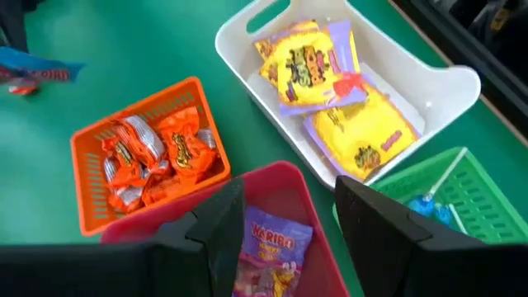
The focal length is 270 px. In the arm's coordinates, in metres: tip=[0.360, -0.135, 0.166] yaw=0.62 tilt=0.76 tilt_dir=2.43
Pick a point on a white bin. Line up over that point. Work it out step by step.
White bin: at (440, 90)
Where the gripper would land: (310, 227)
Gap right in the image ≈ 0.114 m
Gap up in the image ≈ 0.102 m
Image right, in the arm's axes = (cos(yaw), sin(yaw)) = (cos(0.62), sin(0.62)) = (0.814, 0.581)
Image up, in the arm's axes = (-sin(yaw), cos(yaw)) = (-0.581, 0.814)
Move = gap right × image right + gap up × image up = 0.114 × (0.814, 0.581) + 0.102 × (-0.581, 0.814) = (0.034, 0.149) m
Goal = tip + move = (0.360, -0.135) + (0.034, 0.149) = (0.394, 0.014) m
Distance to move = √(0.034² + 0.149²) = 0.153 m
Lined up before the move (within 0.02 m)? 0.153 ≥ 0.02, so no
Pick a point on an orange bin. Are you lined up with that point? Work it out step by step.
Orange bin: at (182, 96)
Where the gripper would land: (310, 227)
Gap right in the image ≈ -0.124 m
Gap up in the image ≈ 0.131 m
Image right, in the arm's axes = (cos(yaw), sin(yaw)) = (cos(0.62), sin(0.62)) = (0.814, 0.581)
Image up, in the arm's axes = (-sin(yaw), cos(yaw)) = (-0.581, 0.814)
Move = gap right × image right + gap up × image up = -0.124 × (0.814, 0.581) + 0.131 × (-0.581, 0.814) = (-0.177, 0.035) m
Goal = tip + move = (0.360, -0.135) + (-0.177, 0.035) = (0.183, -0.100) m
Distance to move = √((-0.177)² + 0.035²) = 0.180 m
Lined up (within 0.02 m)? 0.180 ≥ 0.02, so no
